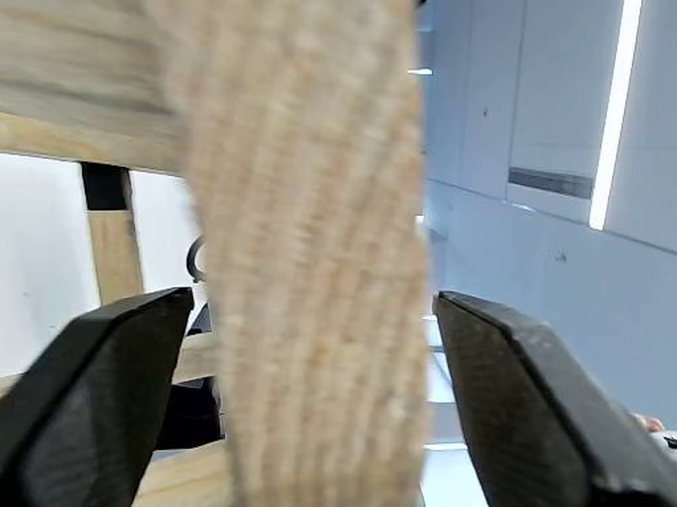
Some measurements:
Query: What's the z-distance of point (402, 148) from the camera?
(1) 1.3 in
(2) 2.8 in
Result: (2)
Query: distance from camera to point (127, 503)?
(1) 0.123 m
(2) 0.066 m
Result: (2)
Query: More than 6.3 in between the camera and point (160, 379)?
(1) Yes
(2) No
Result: (2)
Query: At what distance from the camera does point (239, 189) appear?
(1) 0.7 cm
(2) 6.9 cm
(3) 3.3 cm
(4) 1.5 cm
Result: (2)
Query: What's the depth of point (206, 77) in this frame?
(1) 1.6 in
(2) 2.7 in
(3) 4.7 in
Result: (2)
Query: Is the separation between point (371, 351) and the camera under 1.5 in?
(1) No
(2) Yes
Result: (1)
